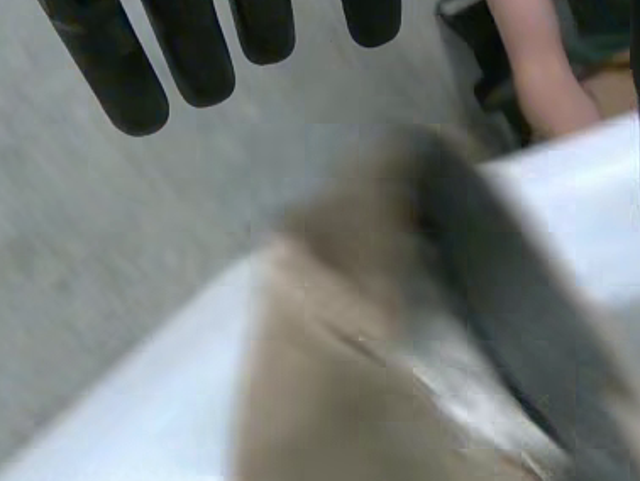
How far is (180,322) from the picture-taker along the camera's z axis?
2.603 feet

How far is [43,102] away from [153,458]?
44.9cm

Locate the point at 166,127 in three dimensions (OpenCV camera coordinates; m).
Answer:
(-0.204, -0.151, 0.896)

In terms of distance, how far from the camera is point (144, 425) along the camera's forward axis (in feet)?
1.914

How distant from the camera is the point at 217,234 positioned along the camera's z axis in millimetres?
918

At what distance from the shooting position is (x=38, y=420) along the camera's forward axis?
683 mm

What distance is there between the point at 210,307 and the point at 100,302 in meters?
0.122

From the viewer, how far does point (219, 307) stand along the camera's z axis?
0.778 meters

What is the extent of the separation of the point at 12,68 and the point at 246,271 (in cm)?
35.7

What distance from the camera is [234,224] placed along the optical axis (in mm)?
944

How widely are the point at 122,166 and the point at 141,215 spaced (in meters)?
0.065

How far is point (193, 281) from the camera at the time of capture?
86.6cm

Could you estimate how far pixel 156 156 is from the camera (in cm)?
87.2

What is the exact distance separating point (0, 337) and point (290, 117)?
0.579m

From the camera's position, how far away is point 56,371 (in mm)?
708

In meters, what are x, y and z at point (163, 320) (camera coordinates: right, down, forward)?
(-0.187, 0.096, 0.818)

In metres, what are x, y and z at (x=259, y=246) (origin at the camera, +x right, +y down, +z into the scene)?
(-0.085, 0.008, 0.968)
